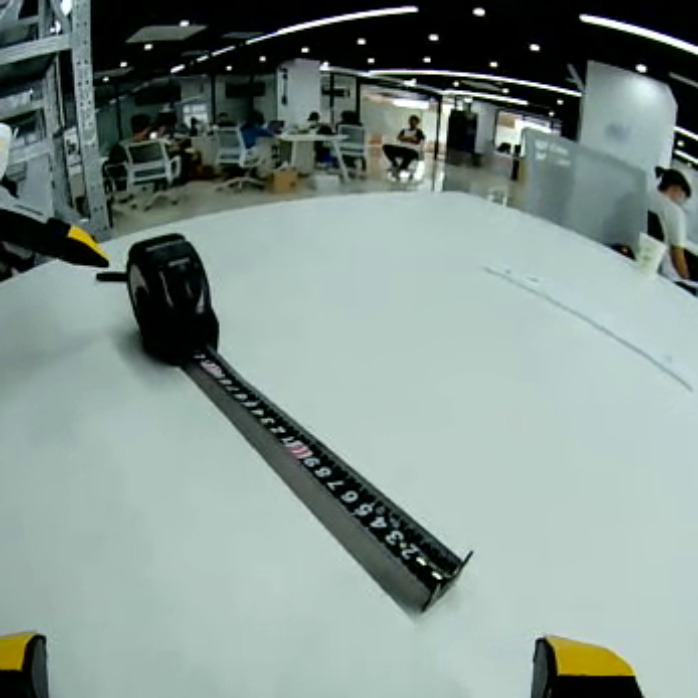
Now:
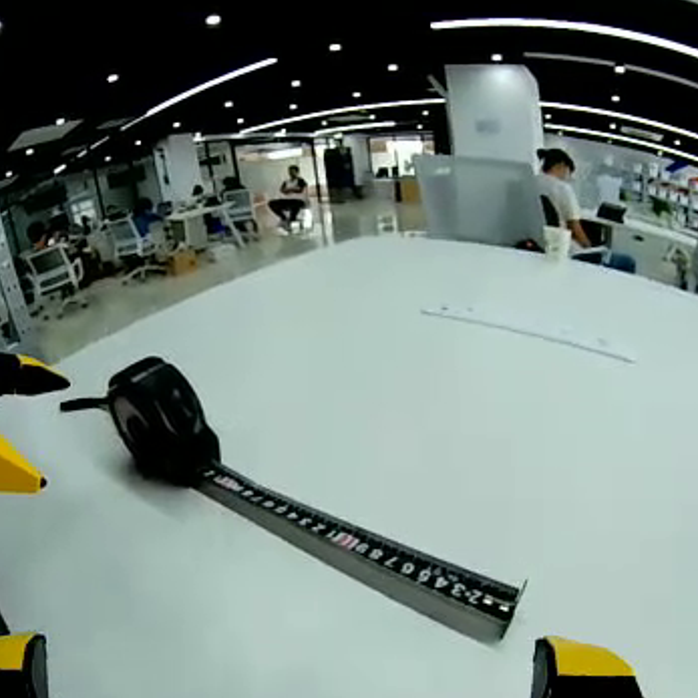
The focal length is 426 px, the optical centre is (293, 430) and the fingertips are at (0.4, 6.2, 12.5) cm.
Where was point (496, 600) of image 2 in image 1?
[431, 564]
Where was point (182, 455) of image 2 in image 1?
[176, 332]
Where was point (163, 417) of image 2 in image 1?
[165, 289]
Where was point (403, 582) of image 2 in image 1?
[339, 509]
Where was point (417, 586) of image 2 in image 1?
[351, 518]
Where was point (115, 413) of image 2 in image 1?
[130, 283]
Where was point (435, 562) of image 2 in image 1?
[382, 499]
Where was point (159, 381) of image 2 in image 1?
[171, 254]
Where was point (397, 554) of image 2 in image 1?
[345, 478]
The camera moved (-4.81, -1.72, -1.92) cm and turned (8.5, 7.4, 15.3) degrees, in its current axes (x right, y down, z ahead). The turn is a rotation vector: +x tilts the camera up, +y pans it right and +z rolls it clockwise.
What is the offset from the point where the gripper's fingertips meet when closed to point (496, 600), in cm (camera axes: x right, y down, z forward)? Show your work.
In image 1: (431, 564)
Lens distortion: too large to triangulate
Depth by eye ≈ 18.1 cm
Right of the camera ≈ 10.0 cm
Down from the camera ≈ 8.4 cm
From the fingertips = (right, down, depth) − fingertips = (10.0, 8.4, 18.1) − (0.4, 6.2, 12.5) = (9.6, 2.2, 5.6) cm
Would the fingertips close on that exact spot? no
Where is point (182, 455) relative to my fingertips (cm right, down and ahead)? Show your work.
In image 1: (176, 332)
Lens distortion: small
Corrected for the turn = (176, 332) rotated by (-8.5, -7.4, -15.3) degrees = (103, 436)
Parallax in x = 103 − 182 = -79 px
Pixels from centre = 103 − 293 = -190 px
Depth = (focal length × move right − pixels from centre × move ahead) / parallax = (426 × (-4.81) − (-190) × (-1.92)) / (-79) = (-2049.06 − 364.8) / (-79) = -2413.86 / (-79) = 30.6 cm
Right of the camera ≈ -8.2 cm
Down from the camera ≈ 1.8 cm
From the fingertips = (right, down, depth) − fingertips = (-8.2, 1.8, 30.6) − (0.4, 6.2, 12.5) = (-8.6, -4.4, 18.1) cm
Would the fingertips close on that exact spot? no
